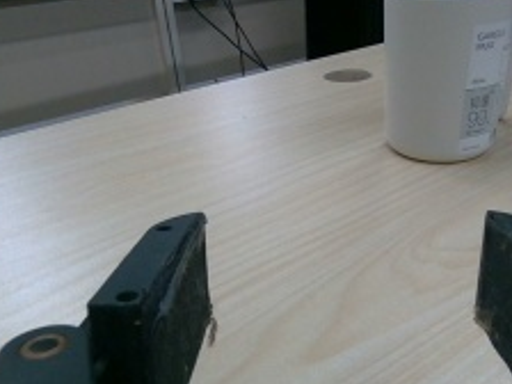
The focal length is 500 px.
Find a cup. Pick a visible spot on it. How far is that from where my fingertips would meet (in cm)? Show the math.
Where the fingertips would meet: at (346, 243), depth ≈ 11.4 cm
Cup: at (446, 33), depth ≈ 26.3 cm
Ahead = object depth - fingertip depth = 26.3 - 11.4 = 14.9 cm
Right of the fingertips ≈ 6.6 cm
Down from the fingertips ≈ -10.2 cm
Straight-line distance = √(ahead² + right² + down²) = √(14.9² + 6.6² + (-10.2)²) = 19.2 cm
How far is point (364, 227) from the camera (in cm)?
24.7
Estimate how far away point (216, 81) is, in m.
1.711
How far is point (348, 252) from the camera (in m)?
0.228
